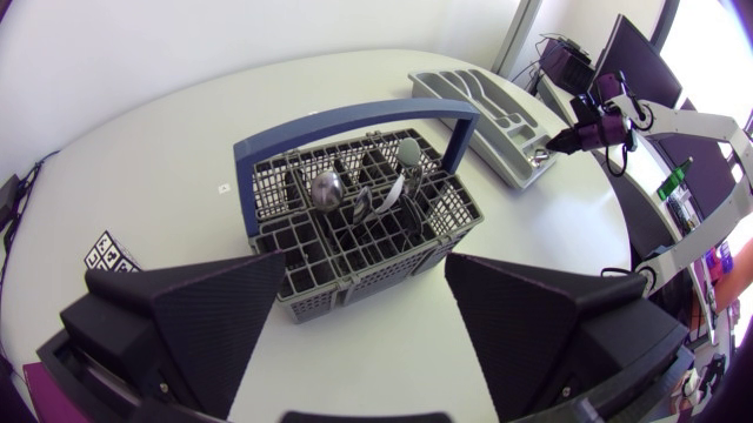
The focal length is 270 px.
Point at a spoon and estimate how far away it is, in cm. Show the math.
Location: (326, 188)
Edge pixels: (322, 173), (331, 211)
Size in pixels = sqrt((331 - 322)^2 + (211 - 173)^2) = 39 px
Physical size: about 3.3 cm
Distance = focal length * physical size / size in pixels = 270 * 3.3 / 39 = 22.8 cm
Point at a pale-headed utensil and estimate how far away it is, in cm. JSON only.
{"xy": [407, 153], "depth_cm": 28.0}
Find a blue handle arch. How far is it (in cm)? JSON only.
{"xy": [353, 118], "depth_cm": 17.0}
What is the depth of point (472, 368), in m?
0.262
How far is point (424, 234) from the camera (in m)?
0.253
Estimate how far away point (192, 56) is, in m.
0.487
